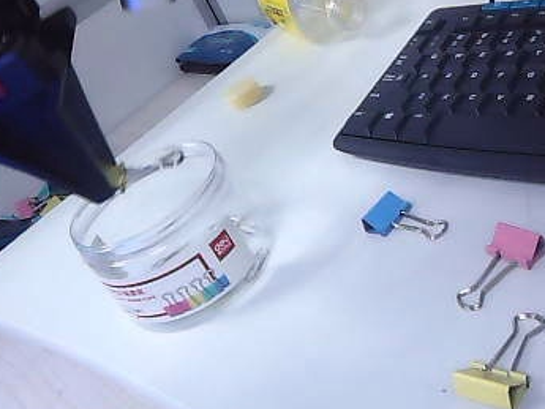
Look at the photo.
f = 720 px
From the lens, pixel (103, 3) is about 0.885 metres away.
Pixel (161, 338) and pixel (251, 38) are 0.530 metres apart.
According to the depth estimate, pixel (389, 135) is 0.442 metres from the camera.
